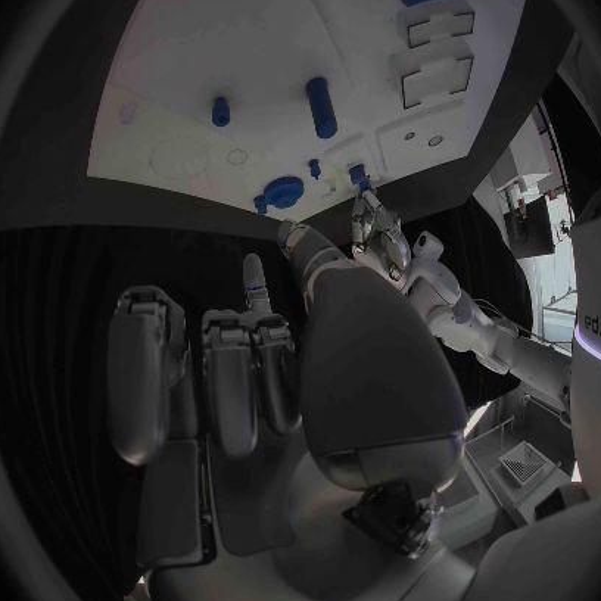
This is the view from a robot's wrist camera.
**I'd like the distance from the camera to the point at (454,245).**
Its depth is about 1.076 m.

**Give me the range from the camera to the point at (180,146).**
Around 0.146 m.

**distance from camera to the point at (364,84)?**
It's roughly 0.128 m from the lens.

**As seen in the photo, which lies farther from the camera: the point at (475,223) or the point at (150,198)?**
The point at (475,223) is the more distant one.

**closer one? the point at (193,202) / the point at (236,100)**
The point at (236,100) is closest.

**What's the spatial distance between the point at (150,198) and the point at (193,202)?**
Estimated: 0.063 m.

**how far is the point at (180,146) from the point at (364,84) in real life**
The distance is about 0.176 m.

